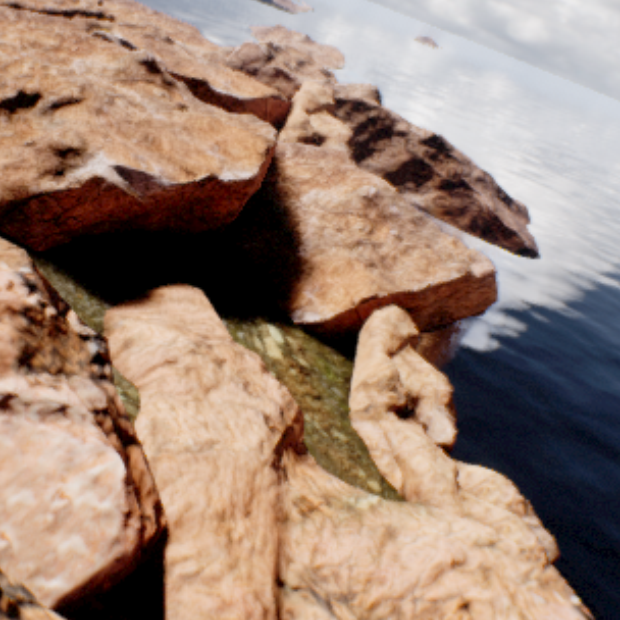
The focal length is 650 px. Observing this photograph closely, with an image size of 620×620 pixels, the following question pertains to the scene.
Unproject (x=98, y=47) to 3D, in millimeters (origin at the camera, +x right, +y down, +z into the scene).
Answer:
(-22383, -27794, 63697)

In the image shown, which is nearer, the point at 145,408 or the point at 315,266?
the point at 145,408

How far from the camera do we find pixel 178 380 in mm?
32239

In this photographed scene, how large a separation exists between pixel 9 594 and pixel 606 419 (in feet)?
195

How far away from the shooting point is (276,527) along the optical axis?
28.8 m

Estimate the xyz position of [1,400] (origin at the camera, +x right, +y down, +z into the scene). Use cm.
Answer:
(-1038, 302, 2095)

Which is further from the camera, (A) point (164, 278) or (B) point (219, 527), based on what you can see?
(A) point (164, 278)

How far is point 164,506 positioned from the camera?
2582 centimetres

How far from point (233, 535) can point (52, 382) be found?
938 cm

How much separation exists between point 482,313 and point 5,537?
55.6m

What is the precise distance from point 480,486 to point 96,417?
1225 inches

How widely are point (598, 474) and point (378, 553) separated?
34380mm

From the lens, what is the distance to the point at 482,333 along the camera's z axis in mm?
70481

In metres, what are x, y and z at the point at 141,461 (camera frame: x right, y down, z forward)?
(-6.62, 5.74, 25.29)

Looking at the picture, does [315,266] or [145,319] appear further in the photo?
[315,266]

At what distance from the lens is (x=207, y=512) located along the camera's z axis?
2637 centimetres

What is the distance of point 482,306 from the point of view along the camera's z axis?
66704mm

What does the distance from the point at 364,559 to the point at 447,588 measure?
10.7ft

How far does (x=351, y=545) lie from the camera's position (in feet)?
98.1

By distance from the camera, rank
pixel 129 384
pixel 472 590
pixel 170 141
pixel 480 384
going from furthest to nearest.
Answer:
pixel 480 384
pixel 170 141
pixel 129 384
pixel 472 590

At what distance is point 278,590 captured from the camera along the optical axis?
2683cm

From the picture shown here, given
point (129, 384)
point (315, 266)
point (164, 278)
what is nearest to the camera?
point (129, 384)

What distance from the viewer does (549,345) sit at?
7479 centimetres
